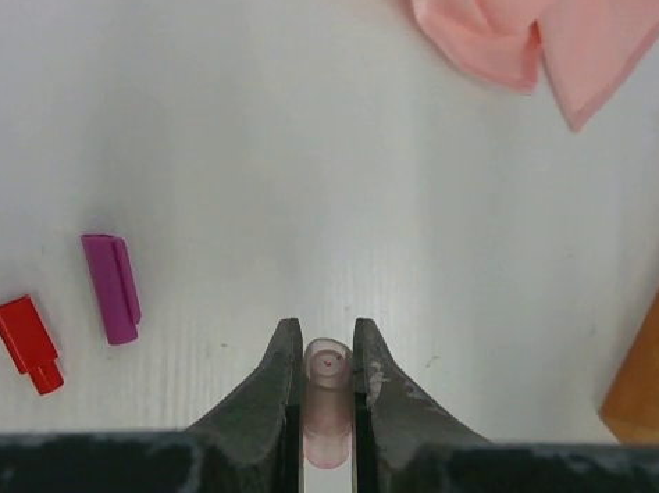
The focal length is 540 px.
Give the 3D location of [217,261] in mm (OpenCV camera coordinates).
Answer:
(-46, 6, 225)

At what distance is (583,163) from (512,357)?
5.29 inches

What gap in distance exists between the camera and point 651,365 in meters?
0.356

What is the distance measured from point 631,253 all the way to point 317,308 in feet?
0.830

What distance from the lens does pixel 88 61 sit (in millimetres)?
200

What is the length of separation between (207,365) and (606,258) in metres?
0.277

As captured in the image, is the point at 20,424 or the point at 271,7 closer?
the point at 20,424

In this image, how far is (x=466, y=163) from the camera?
294 mm

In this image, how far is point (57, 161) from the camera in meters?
0.195

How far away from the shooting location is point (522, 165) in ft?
1.039

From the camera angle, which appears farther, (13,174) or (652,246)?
(652,246)

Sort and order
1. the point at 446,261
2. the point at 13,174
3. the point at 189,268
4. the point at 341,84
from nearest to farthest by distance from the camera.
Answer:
the point at 13,174 → the point at 189,268 → the point at 341,84 → the point at 446,261

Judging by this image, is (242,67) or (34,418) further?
(242,67)

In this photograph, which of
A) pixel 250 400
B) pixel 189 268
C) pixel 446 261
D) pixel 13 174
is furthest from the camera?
pixel 446 261

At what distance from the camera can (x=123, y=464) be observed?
33 millimetres

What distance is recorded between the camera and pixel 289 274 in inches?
9.54

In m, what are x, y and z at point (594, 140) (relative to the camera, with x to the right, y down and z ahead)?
(0.173, -0.069, 0.350)

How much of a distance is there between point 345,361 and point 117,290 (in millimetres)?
108

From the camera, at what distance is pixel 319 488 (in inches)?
9.90

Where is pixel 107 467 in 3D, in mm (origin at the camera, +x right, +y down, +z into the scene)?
(-14, 14, 33)

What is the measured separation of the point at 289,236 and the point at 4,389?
122mm

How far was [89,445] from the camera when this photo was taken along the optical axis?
0.034m
